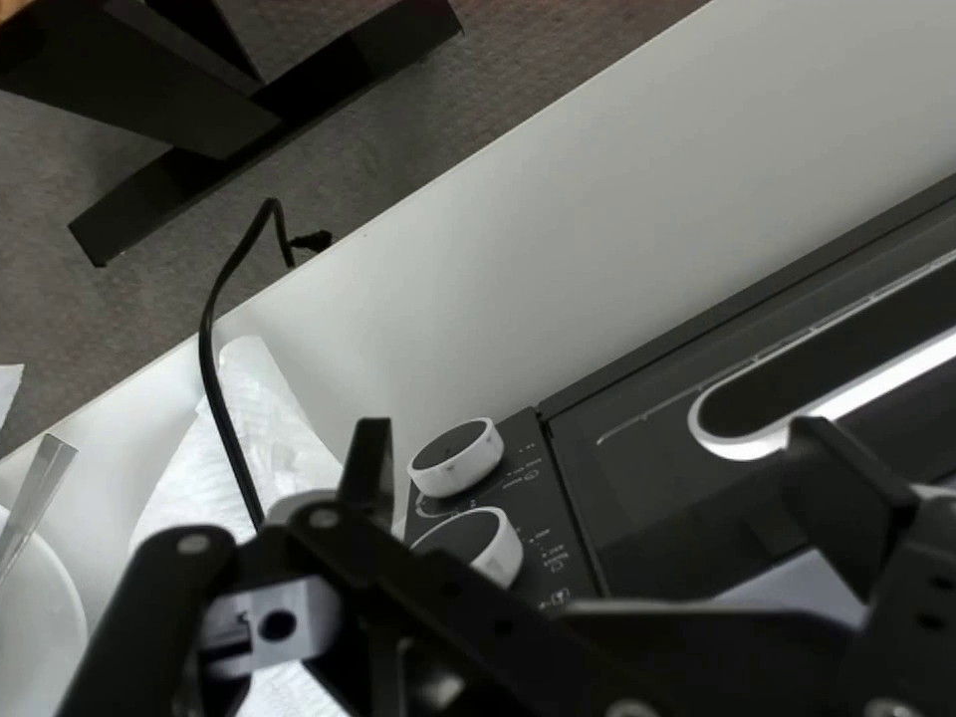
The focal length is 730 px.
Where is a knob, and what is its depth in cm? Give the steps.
Pixel: (458, 456)
Edge pixels: (415, 483), (499, 435)
Apparent size = sqrt((499 - 415)^2 + (483 - 435)^2) = 97 px
True size: about 4.1 cm
Distance from the camera = focal length * true size / apparent size = 730 * 4.1 / 97 = 30.9 cm
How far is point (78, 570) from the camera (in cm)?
41.1
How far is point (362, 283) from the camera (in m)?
0.388
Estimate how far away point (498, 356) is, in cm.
39.4
